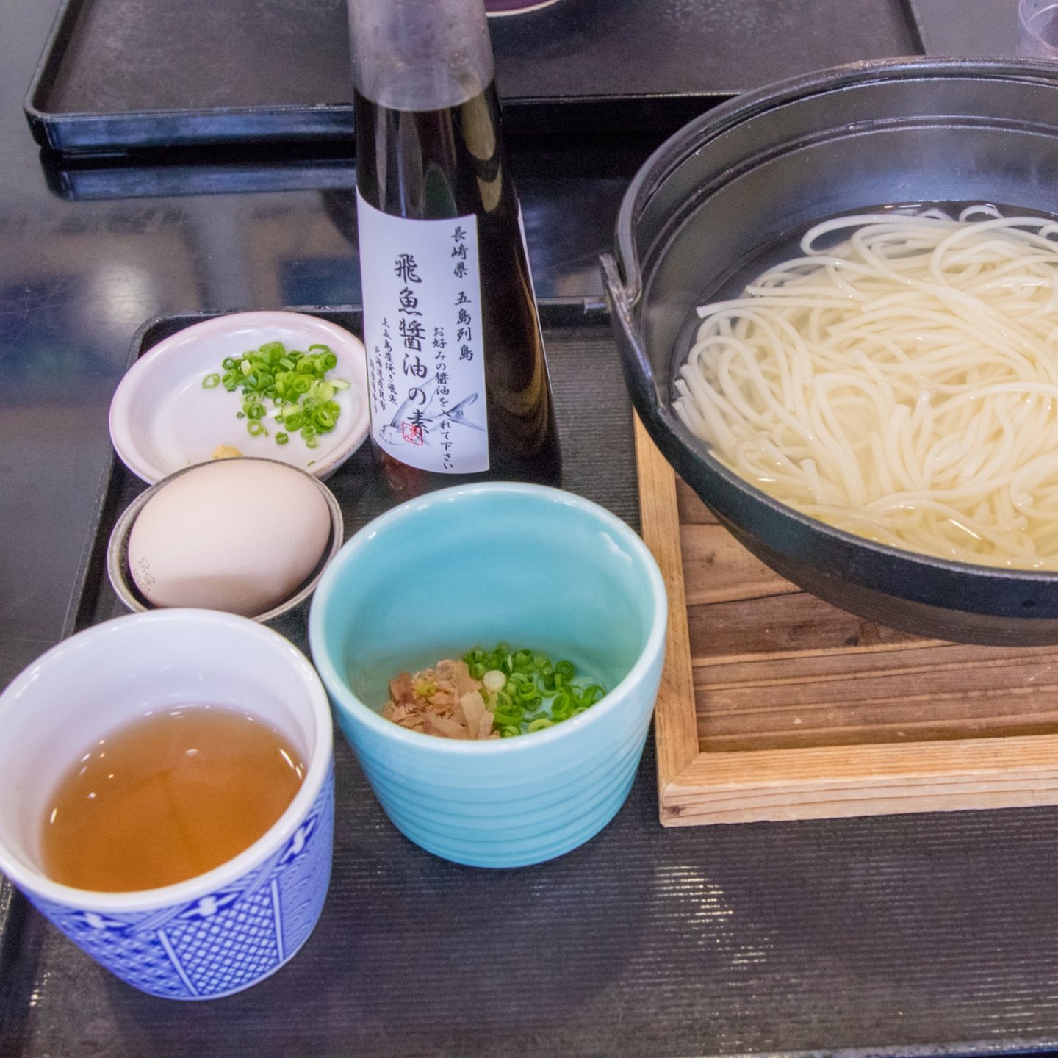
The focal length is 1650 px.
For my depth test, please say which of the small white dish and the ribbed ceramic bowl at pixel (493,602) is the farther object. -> small white dish
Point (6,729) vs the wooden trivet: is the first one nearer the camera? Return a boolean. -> true
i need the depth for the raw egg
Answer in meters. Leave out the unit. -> 0.441
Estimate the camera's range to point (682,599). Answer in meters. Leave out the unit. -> 0.458
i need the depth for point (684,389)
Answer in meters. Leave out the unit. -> 0.482
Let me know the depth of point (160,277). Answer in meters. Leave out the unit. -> 0.584
